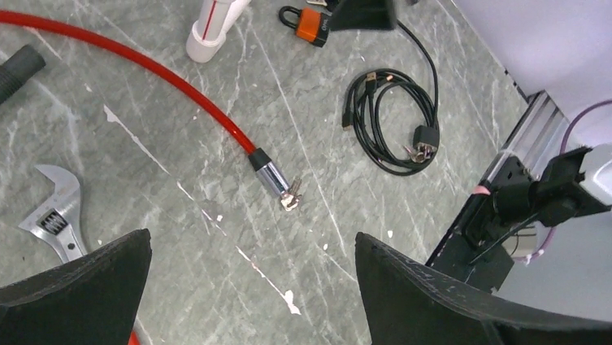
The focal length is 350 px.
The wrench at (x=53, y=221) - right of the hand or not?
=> No.
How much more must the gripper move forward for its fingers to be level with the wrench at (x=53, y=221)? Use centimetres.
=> 11.1
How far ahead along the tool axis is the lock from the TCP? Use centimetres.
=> 40.0
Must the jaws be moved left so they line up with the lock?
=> No.
